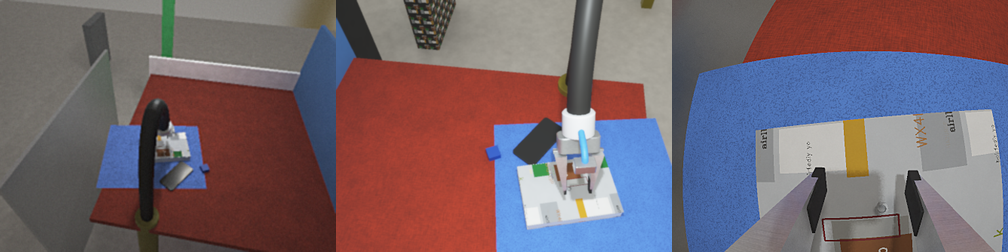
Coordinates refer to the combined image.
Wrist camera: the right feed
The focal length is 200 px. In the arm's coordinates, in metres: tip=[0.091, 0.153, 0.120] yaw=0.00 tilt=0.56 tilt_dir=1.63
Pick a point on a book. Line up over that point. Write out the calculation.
Book: pixel (880, 175)
Where the gripper would land: (867, 179)
Error right in the picture ~ 0.010 m
Error up in the picture ~ 0.003 m
Picture right, in the arm's axes = (cos(yaw), sin(yaw)) = (cos(0.00), sin(0.00)) = (1.000, 0.000)
Picture up, in the arm's axes = (-sin(yaw), cos(yaw)) = (0.000, 1.000)
Move = error right * picture right + error up * picture up = 0.010 * (1.000, 0.000) + 0.003 * (0.000, 1.000) = (0.010, 0.003) m
Goal = tip + move = (0.091, 0.153) + (0.010, 0.003) = (0.101, 0.156) m
Distance to move = sqrt(0.010**2 + 0.003**2) = 0.010 m
Lined up to begin with (within 0.02 m)? 0.010 < 0.02, so yes
